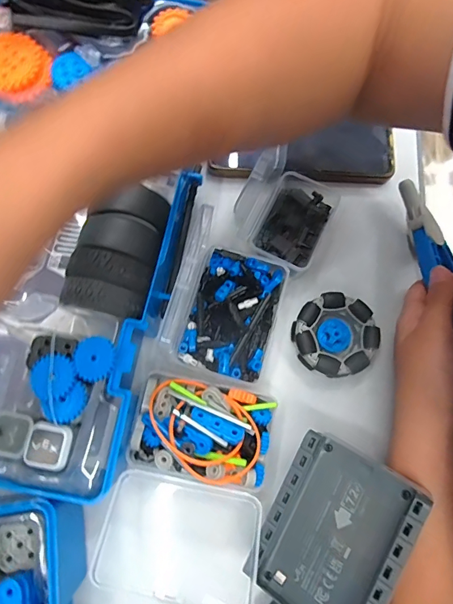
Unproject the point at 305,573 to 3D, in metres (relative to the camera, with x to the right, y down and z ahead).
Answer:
(0.048, 0.167, 0.250)

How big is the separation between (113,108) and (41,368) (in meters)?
0.157

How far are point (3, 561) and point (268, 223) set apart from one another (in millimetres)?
285

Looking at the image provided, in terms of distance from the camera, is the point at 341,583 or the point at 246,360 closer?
the point at 341,583

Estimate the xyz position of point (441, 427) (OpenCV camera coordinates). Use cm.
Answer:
(13.1, 7.6, 24.9)

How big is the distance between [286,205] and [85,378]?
20.2cm

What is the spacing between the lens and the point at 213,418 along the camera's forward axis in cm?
27.5

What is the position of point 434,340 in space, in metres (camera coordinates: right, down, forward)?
(0.133, 0.025, 0.263)

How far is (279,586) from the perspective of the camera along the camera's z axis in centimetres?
25.4

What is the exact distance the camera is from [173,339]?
0.296 metres

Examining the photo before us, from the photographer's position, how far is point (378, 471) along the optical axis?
246mm

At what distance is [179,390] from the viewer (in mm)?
281

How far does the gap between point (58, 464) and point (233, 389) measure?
4.74 inches

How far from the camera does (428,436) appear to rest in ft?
0.822

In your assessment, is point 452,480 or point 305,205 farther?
point 305,205

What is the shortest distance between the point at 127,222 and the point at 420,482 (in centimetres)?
24.9

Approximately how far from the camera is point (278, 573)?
0.256 m

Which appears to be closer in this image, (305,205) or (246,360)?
(246,360)

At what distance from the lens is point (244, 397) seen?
0.287 meters

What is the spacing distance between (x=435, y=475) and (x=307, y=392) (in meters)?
0.099

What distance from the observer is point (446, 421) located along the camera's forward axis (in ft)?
0.818
